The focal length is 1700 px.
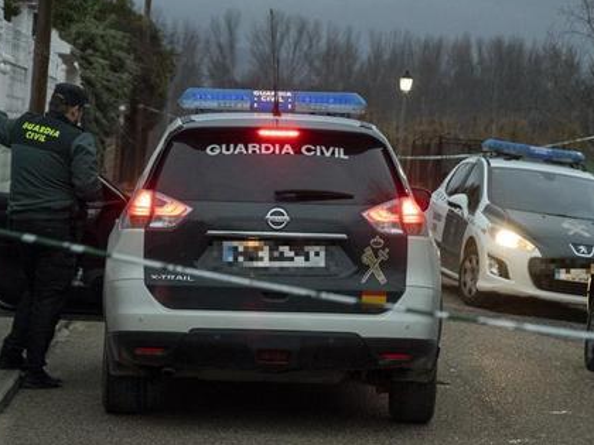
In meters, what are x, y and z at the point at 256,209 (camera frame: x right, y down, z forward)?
(-0.21, -0.07, 9.07)

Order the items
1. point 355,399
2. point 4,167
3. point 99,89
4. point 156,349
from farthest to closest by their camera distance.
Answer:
1. point 99,89
2. point 4,167
3. point 355,399
4. point 156,349

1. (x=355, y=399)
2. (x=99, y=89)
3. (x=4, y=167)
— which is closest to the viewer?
(x=355, y=399)

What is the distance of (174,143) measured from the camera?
9.39 m

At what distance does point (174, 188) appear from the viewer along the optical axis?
923 cm

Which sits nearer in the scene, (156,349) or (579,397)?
(156,349)

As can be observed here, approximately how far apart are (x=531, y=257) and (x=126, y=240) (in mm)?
8939

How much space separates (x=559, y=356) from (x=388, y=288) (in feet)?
18.4

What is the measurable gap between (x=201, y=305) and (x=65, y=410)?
1.45 meters

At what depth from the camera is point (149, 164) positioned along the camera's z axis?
30.5 ft

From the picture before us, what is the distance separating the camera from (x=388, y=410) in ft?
34.1

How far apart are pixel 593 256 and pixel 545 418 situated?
7188 mm

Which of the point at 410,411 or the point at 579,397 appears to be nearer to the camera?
the point at 410,411

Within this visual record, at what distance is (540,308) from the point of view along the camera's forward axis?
62.9 feet

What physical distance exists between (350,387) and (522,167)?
8.24 m

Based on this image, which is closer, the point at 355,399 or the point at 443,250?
the point at 355,399

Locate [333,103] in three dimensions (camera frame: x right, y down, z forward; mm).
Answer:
(245, -807, 11545)

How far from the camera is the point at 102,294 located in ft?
35.2

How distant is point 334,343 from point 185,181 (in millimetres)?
1210

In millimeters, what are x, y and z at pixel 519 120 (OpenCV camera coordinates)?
(7501, -3433, 56942)

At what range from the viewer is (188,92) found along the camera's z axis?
37.7ft

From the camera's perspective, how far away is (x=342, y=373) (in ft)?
30.8

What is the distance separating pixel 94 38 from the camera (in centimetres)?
4346
